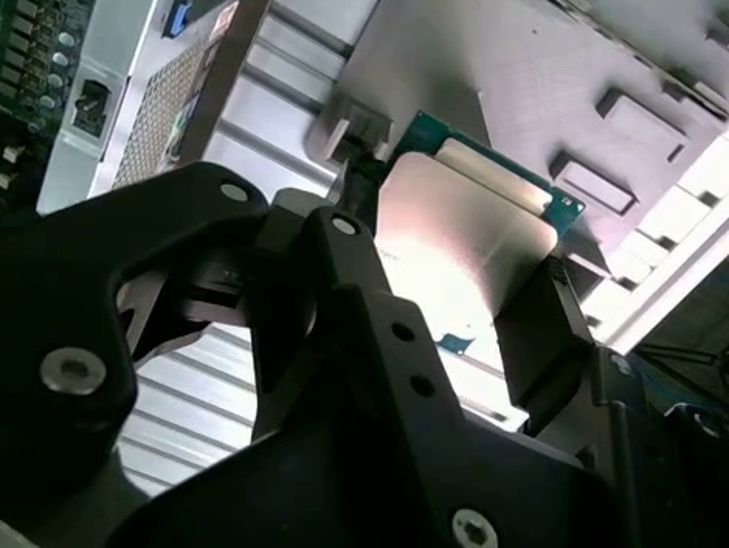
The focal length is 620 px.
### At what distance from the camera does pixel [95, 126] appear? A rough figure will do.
22 centimetres.

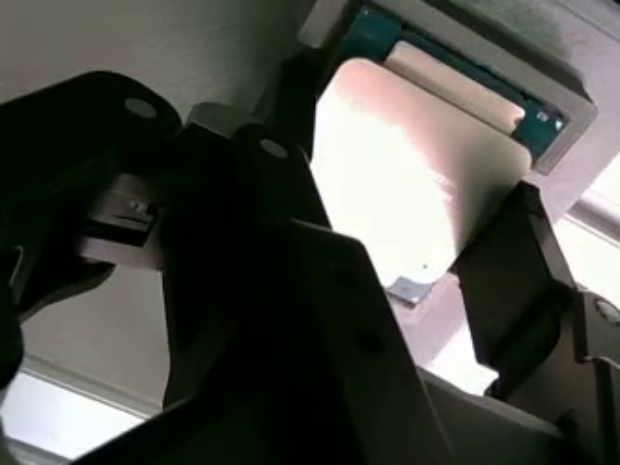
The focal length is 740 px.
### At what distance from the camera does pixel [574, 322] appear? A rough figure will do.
12 centimetres.

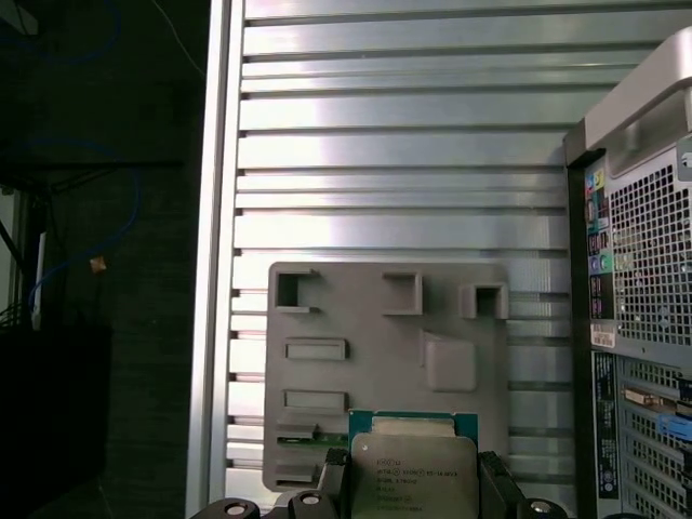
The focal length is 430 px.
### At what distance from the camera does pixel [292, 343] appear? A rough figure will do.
39 centimetres.

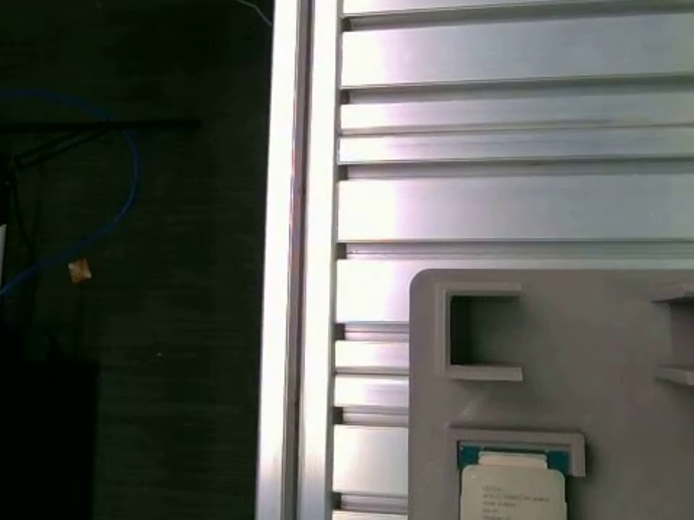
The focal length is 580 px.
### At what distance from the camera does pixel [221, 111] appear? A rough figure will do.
118 centimetres.

